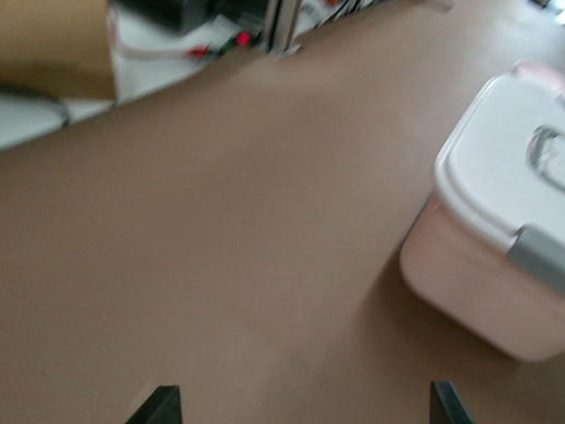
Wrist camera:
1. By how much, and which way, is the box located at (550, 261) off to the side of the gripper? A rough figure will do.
Right 173 mm
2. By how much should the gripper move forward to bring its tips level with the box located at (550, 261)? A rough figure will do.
Around 156 mm
